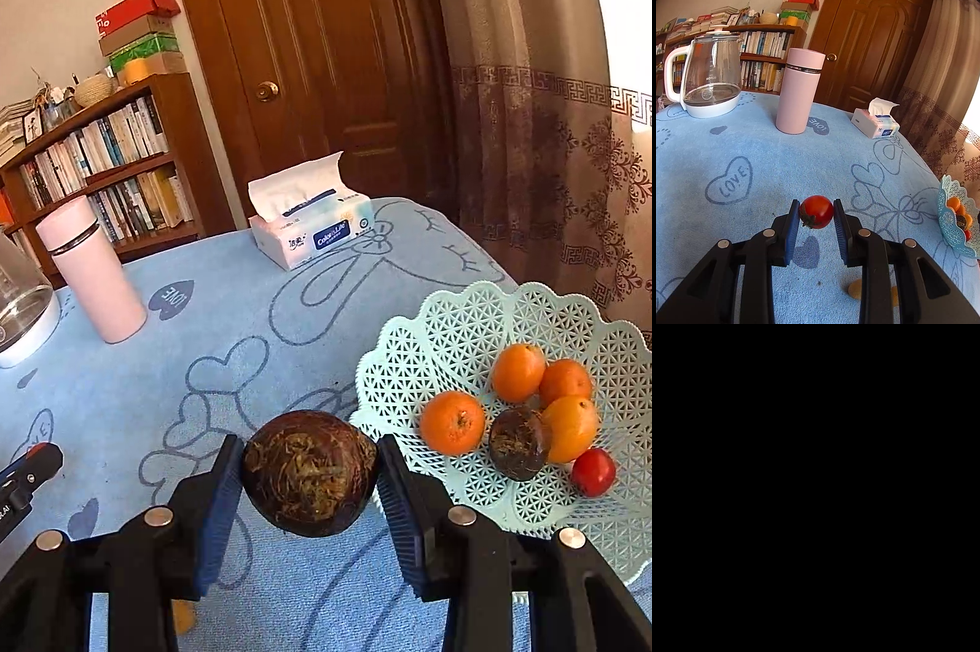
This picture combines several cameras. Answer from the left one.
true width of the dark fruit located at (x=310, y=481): 4 cm
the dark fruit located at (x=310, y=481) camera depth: 10 cm
